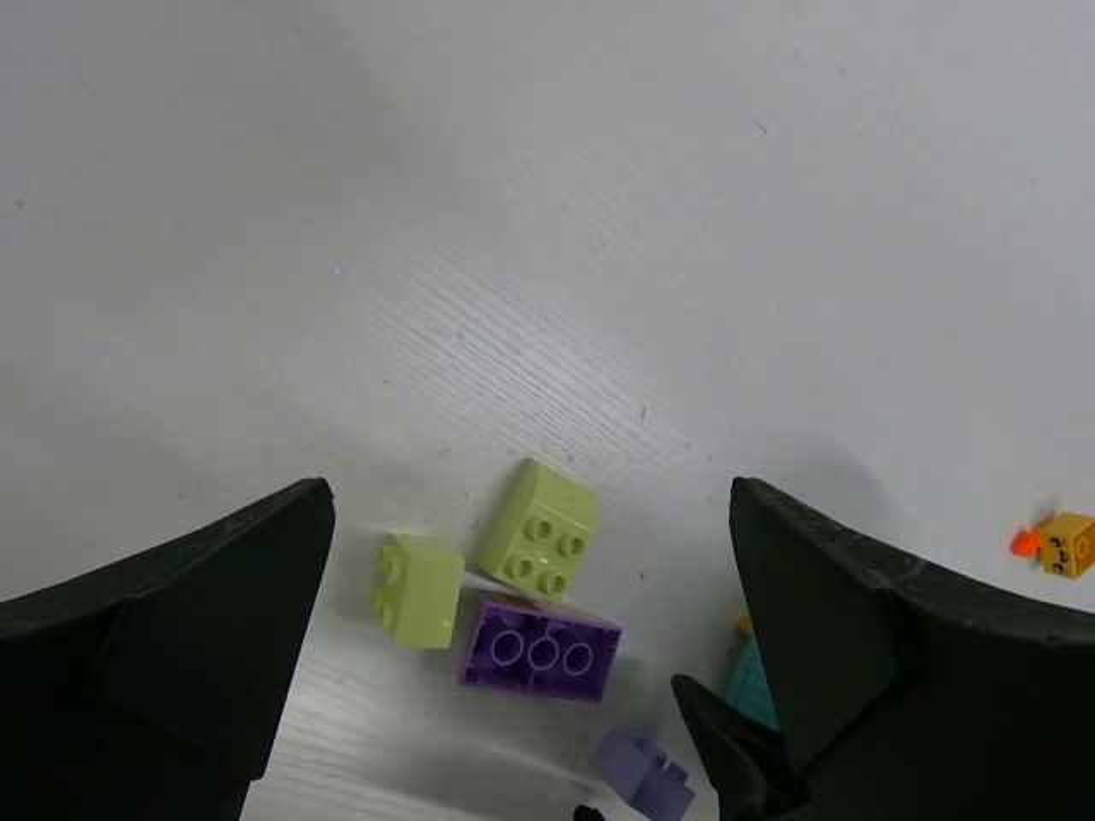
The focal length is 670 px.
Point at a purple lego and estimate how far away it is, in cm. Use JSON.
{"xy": [553, 650], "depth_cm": 25.8}
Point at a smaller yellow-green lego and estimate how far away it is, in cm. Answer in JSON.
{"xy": [420, 572], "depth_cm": 22.2}
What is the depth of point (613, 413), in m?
0.287
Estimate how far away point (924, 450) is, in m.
0.384
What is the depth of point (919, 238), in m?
0.369
